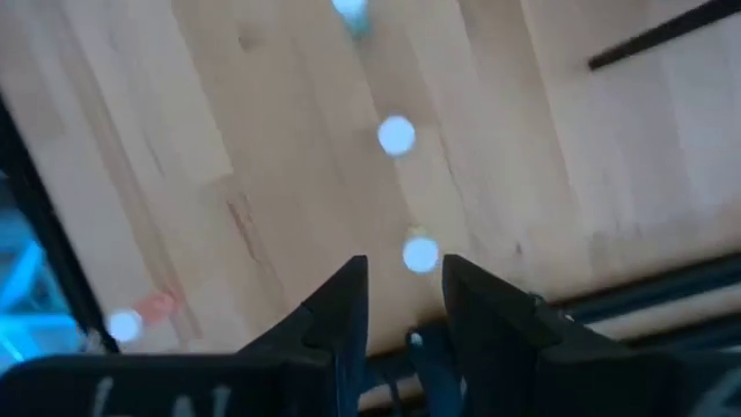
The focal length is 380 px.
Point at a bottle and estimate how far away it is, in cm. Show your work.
Position in the image: (422, 255)
Endpoints: (402, 253), (439, 253)
Span in the image = 439 - 402 = 37 px
Physical span ≈ 2.8 cm
Distance = focal length × physical span / span in the image = 380 × 2.8 / 37 = 28.8 cm
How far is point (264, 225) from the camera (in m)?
0.355
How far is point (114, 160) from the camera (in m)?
0.356
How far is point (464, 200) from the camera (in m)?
0.337
